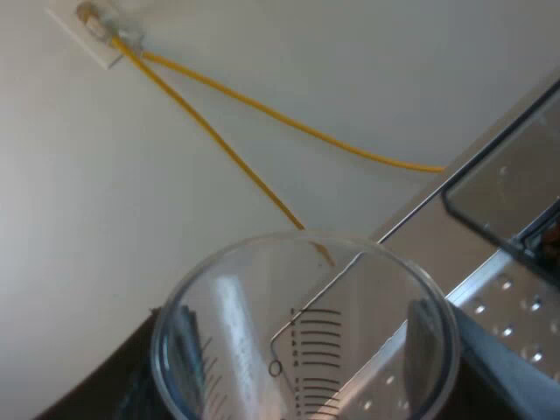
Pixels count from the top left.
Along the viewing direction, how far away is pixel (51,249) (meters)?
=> About 0.947 meters
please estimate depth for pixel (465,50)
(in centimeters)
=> About 100.1 centimeters
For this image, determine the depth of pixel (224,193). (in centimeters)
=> About 100.6 centimeters
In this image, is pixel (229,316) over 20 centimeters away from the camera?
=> No
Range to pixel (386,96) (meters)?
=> About 1.009 meters
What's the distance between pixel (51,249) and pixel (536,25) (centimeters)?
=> About 99.0 centimeters
